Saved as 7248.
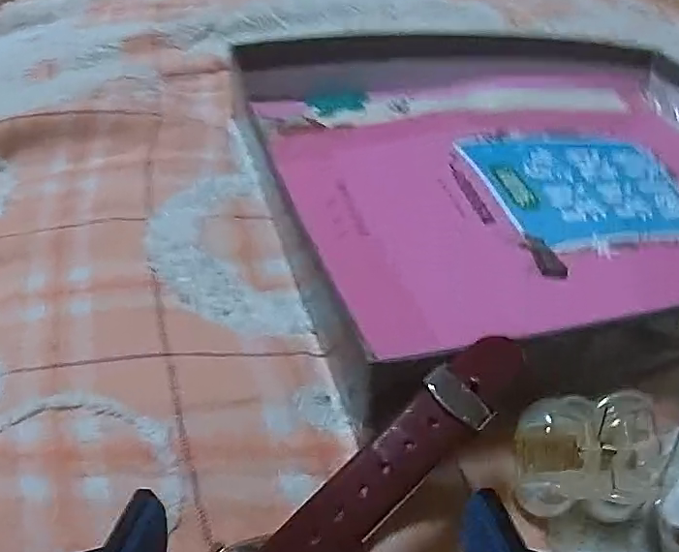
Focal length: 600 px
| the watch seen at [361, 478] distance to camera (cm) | 11.5 |
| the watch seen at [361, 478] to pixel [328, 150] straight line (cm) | 19.8 |
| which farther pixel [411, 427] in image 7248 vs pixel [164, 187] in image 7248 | pixel [164, 187] in image 7248 |
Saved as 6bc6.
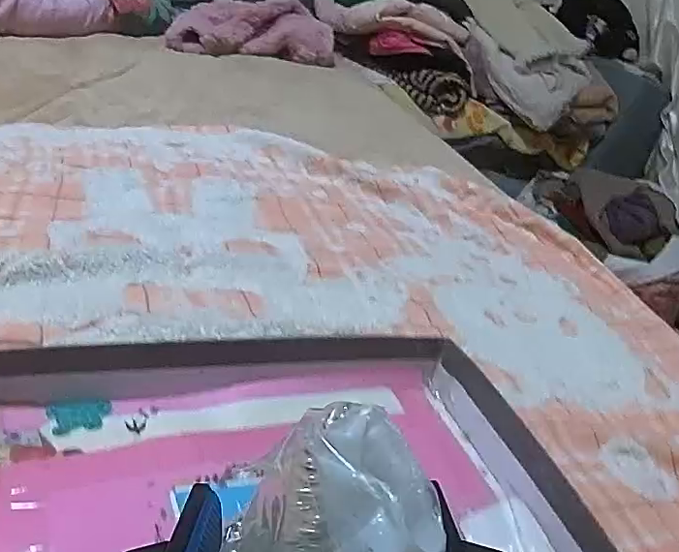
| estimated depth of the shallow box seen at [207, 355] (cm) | 33.2 |
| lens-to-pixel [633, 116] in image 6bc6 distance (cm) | 176.0 |
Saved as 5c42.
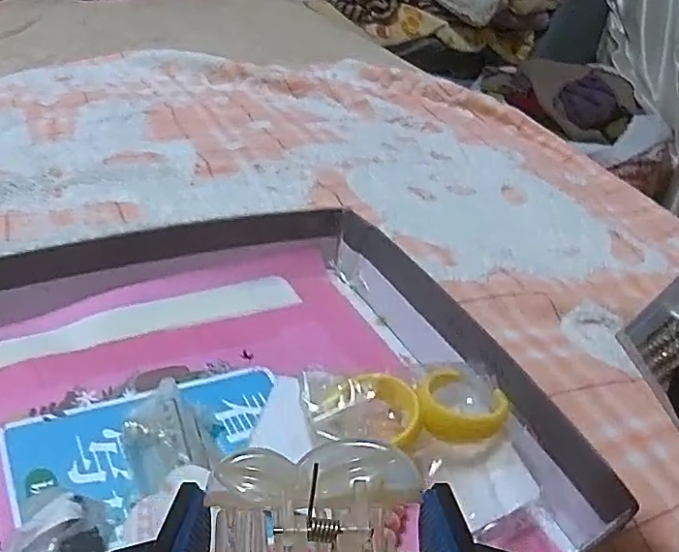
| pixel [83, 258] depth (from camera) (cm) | 27.3 |
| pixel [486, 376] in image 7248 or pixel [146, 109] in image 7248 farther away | pixel [146, 109] in image 7248 |
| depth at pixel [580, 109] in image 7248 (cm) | 34.7 |
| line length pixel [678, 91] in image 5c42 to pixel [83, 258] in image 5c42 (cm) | 176.4 |
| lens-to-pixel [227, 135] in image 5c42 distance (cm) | 51.1 |
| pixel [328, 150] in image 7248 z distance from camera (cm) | 28.5 |
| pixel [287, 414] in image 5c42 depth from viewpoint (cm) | 22.8 |
